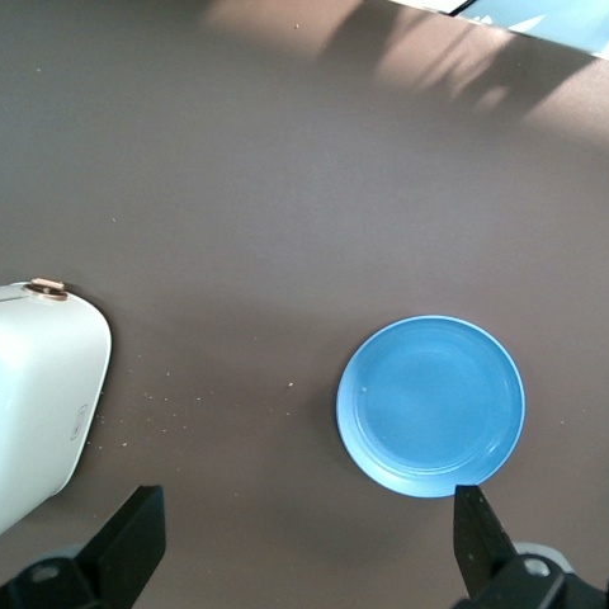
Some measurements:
fingertip distance (the toaster near (x=31, y=402)) (centimeters): 33.9
measured depth of the blue plate near (x=430, y=406) (centimeters): 54.0
the blue plate near (x=430, y=406) left-right relation to gripper: right
